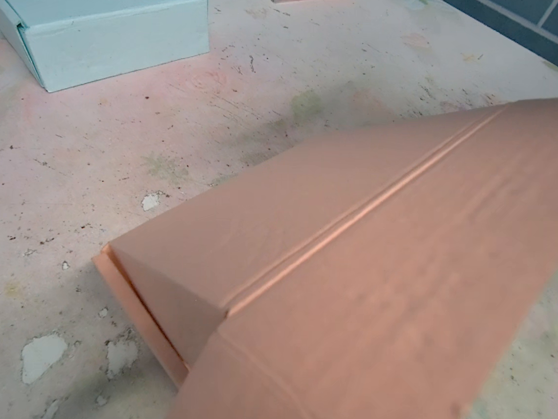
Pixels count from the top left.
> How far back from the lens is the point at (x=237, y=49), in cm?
roughly 35.6 centimetres
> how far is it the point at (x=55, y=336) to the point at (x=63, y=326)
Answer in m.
roughly 0.006 metres
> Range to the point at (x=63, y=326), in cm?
roughly 15.4 centimetres
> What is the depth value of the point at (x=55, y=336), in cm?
roughly 15.0 centimetres
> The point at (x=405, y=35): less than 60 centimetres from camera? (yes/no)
yes
